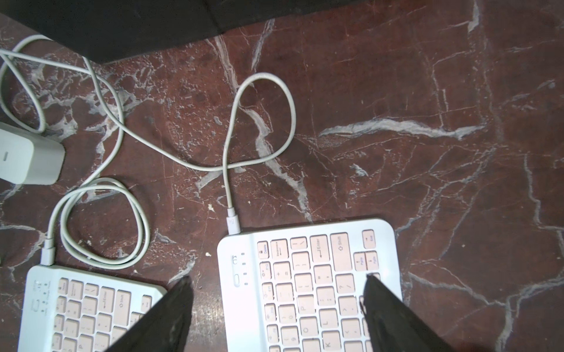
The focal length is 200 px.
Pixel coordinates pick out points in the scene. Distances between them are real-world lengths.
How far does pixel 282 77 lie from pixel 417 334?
0.179m

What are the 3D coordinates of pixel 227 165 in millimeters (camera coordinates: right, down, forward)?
(-45, -6, 181)

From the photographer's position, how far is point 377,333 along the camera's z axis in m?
0.083

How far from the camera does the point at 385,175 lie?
16.9 centimetres

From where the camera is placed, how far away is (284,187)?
17.8 centimetres

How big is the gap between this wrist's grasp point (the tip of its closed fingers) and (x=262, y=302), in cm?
9.5

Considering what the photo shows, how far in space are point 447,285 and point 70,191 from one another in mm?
359

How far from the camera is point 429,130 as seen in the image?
0.544 ft

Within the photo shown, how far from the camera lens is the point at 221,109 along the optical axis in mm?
186

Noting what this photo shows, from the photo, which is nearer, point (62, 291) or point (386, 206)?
point (386, 206)

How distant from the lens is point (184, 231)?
0.187 m

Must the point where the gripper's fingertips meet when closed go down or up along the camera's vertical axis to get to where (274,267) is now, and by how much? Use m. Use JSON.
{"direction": "down", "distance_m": 0.026}

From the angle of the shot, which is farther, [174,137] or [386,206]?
[174,137]

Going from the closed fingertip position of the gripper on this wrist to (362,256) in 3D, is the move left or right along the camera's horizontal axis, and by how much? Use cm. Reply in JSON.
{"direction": "right", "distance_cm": 7.1}

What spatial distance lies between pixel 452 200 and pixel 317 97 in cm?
13.8

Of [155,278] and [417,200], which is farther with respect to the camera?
[155,278]

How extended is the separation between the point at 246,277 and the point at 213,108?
0.482ft

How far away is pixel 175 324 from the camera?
0.259 ft

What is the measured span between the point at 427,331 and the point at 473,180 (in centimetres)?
15.5

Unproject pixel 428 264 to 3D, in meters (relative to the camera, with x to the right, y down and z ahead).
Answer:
(0.125, 0.071, 0.163)

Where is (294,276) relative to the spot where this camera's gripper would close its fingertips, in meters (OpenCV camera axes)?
(0.014, 0.032, 0.076)

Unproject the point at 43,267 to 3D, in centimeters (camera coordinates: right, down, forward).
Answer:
(-23.2, 8.8, 19.6)

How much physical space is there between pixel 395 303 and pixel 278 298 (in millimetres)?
119

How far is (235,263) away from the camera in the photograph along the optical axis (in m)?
0.175

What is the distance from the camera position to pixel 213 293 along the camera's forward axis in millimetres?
182
